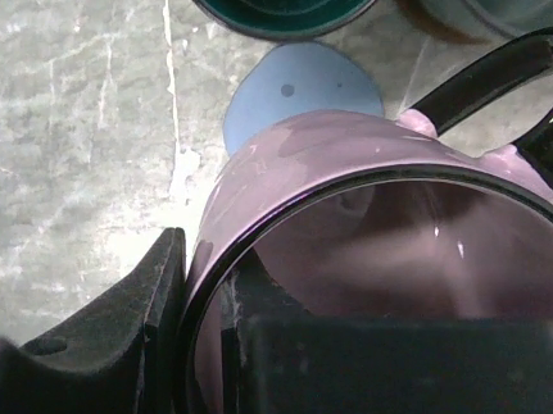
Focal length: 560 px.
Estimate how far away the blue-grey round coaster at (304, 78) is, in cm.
29.0
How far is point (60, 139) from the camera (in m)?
0.314
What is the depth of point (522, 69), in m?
0.128
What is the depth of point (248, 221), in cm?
10.7
